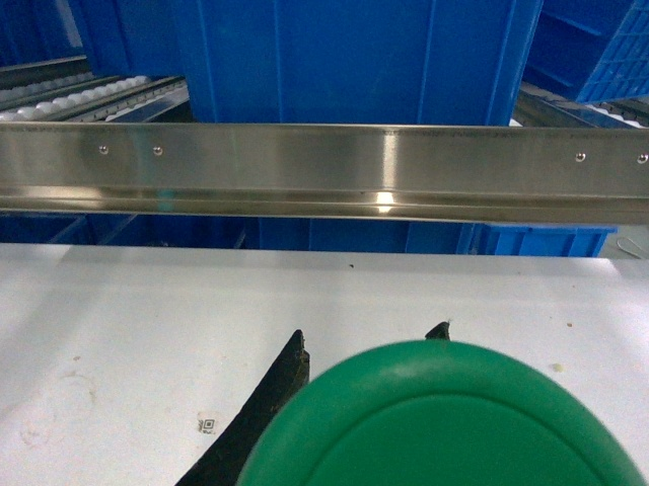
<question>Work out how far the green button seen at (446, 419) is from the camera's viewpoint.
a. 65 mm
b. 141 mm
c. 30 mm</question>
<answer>a</answer>
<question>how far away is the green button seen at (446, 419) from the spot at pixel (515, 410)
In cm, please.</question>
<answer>1.1 cm.</answer>
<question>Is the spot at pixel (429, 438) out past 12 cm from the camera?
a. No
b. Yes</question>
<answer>a</answer>
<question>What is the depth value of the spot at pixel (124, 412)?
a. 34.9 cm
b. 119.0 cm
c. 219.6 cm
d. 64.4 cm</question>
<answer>a</answer>
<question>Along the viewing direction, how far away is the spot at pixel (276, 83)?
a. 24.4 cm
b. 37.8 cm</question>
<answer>b</answer>
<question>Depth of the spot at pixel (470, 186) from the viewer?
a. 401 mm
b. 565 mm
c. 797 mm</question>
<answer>a</answer>
